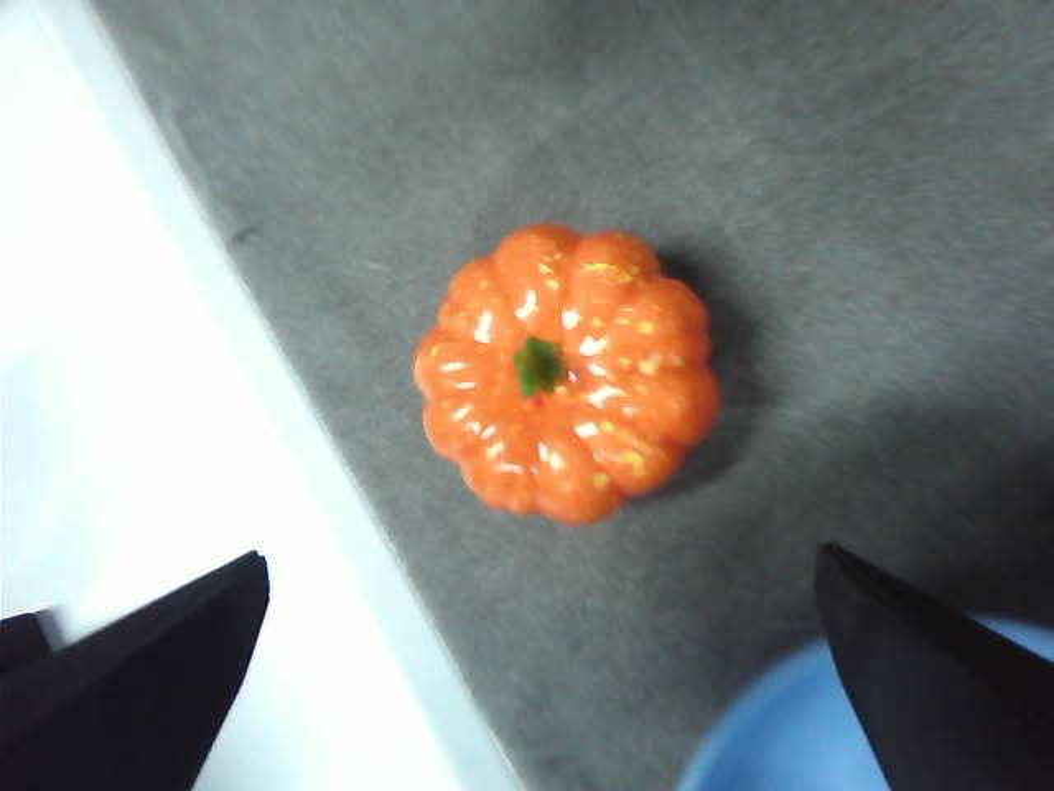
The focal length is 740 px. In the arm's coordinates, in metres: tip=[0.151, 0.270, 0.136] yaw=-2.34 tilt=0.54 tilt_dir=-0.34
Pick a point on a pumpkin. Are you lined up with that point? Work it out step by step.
Pumpkin: at (564, 371)
Spot straight below the gripper: (627, 528)
Gap right in the image ≈ -0.009 m
Gap up in the image ≈ 0.043 m
Image right, in the arm's axes = (cos(yaw), sin(yaw)) = (cos(-2.34), sin(-2.34)) = (-0.696, -0.718)
Image up, in the arm's axes = (-sin(yaw), cos(yaw)) = (0.718, -0.696)
Move = gap right × image right + gap up × image up = -0.009 × (-0.696, -0.718) + 0.043 × (0.718, -0.696) = (0.037, -0.023) m
New position = tip + move = (0.151, 0.270) + (0.037, -0.023) = (0.188, 0.247) m
Distance to move = √(0.037² + (-0.023)²) = 0.044 m
Lined up (within 0.02 m)? 0.044 ≥ 0.02, so no
